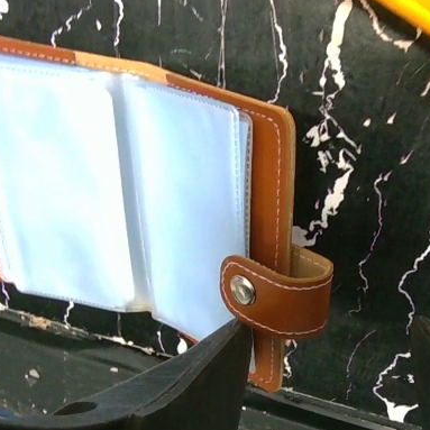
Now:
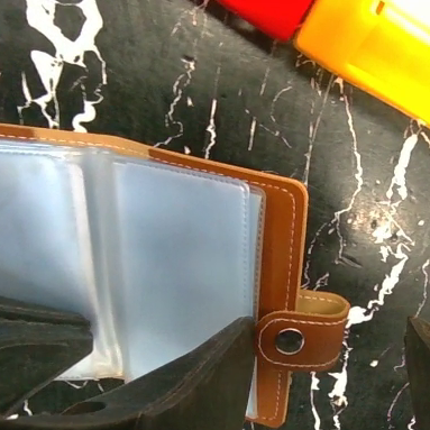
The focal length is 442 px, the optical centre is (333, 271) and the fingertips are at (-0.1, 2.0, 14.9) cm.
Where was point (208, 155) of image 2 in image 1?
[118, 31]
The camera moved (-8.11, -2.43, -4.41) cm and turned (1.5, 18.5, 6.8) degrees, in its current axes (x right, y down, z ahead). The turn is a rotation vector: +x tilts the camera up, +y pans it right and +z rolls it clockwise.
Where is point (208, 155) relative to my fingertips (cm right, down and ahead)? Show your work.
In image 1: (118, 31)
Lens distortion: small
Without the rotation = (118, 31) rotated by (-1.5, -18.5, -6.8) degrees = (-132, 27)
Shift in x = -132 − 208 = -340 px
Pixels from centre = -132 − 333 = -465 px
Depth = (focal length × move right − pixels from centre × move ahead) / shift = (442 × (-8.11) − (-465) × (-4.41)) / (-340) = (-3584.62 − 2050.65) / (-340) = -5635.27 / (-340) = 16.6 cm
Right of the camera = (x − centre x) × depth / focal length = (208 − 333) × 16.6 / 442 = -4.7 cm
Down from the camera = (y − centre y) × depth / focal length = (155 − 271) × 16.6 / 442 = -4.4 cm
Offset = (right, down, depth) − fingertips = (-4.7, -4.4, 16.6) − (-0.1, 2.0, 14.9) = (-4.6, -6.4, 1.7) cm
Between the fingers? no
